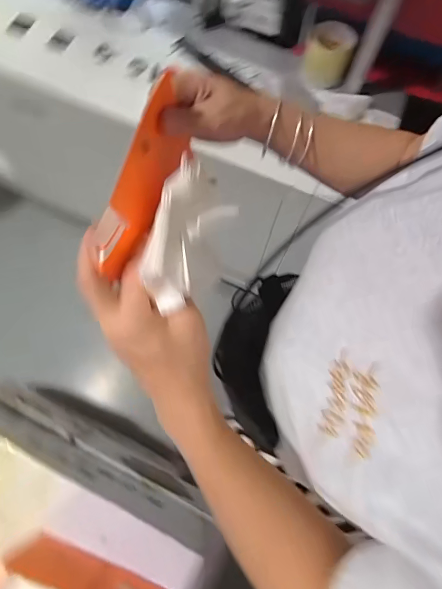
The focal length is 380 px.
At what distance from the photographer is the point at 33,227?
160.3 centimetres

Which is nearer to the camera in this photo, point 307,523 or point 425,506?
point 425,506

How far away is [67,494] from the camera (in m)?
0.65

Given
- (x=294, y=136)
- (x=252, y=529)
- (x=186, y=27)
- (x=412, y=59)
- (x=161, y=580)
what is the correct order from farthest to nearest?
(x=186, y=27), (x=412, y=59), (x=161, y=580), (x=294, y=136), (x=252, y=529)

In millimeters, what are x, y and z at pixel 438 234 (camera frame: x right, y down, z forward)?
(124, -35, 215)

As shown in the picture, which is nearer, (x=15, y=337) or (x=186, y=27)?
(x=186, y=27)

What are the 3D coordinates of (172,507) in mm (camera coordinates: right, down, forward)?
(-91, 396, 768)

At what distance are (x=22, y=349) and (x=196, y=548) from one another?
1.34 meters

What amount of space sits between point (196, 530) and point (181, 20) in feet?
3.35

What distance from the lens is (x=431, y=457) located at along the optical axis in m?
0.17

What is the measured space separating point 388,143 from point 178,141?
23.5cm

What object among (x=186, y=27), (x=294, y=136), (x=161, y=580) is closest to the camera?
(x=294, y=136)

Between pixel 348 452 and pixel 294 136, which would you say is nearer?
pixel 348 452

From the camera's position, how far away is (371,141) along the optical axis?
39.3cm

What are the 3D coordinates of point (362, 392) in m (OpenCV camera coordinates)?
(0.076, 0.051, 0.211)

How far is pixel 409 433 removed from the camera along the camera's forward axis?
7.17 inches

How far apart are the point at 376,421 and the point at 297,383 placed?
0.195 feet

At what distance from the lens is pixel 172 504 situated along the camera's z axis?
0.78 metres

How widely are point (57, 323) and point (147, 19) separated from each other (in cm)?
135.6

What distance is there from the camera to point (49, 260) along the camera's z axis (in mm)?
1699

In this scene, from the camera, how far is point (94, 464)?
30.99 inches

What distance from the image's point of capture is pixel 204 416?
0.29 meters

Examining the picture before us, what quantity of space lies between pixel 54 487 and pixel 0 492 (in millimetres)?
83
